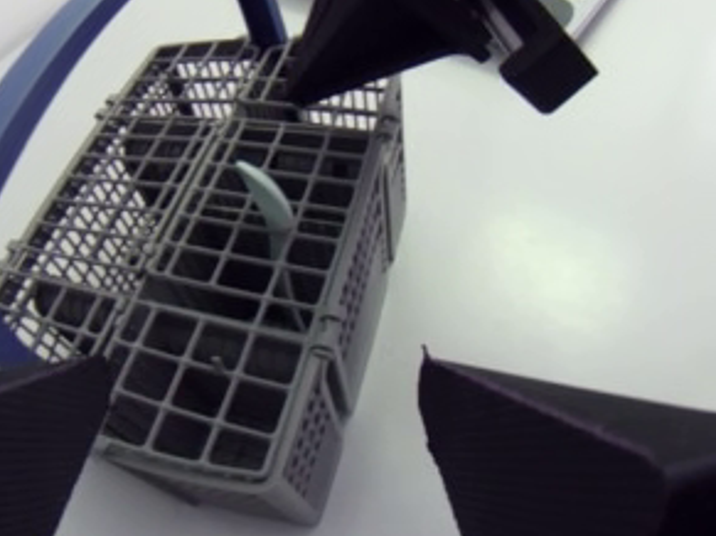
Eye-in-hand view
In the actual world, the surface at 323,480 is how far from the surface at 185,146 (millimetres)? About 164mm.
quick q: the surface at 185,146 under 460mm from the cam? True or false? True.
i need the depth for the surface at 707,281
Report lengths in millimetres. Its depth is about 310mm.
For my depth test, please say which of the surface at 52,416 and the surface at 399,242 is the farther object. It would be the surface at 399,242.
I need to know: is the surface at 163,276 nearer the camera than the surface at 323,480 is? True or false? True.
what depth is the surface at 343,328 at
Report lengths in millimetres. Approximately 208mm.
Please compute the straight-line distance between the surface at 399,242 and the surface at 52,416. Report lengths in millimetres. Roughly 283mm in a straight line.
Distance from the surface at 163,276 to the surface at 343,328 (millimetres)? Estimated: 70mm.
